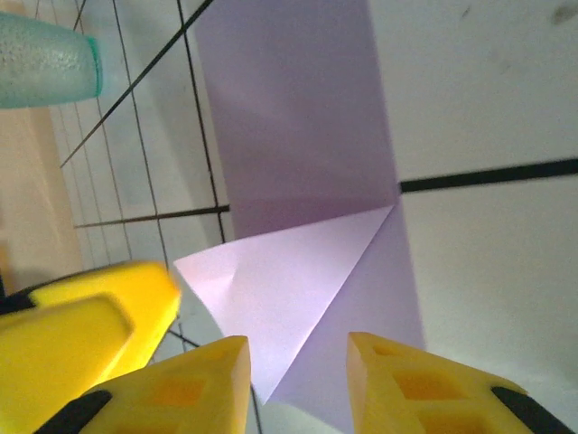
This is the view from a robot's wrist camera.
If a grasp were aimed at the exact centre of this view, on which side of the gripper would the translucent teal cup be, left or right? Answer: left
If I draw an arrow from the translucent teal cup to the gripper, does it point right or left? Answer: right
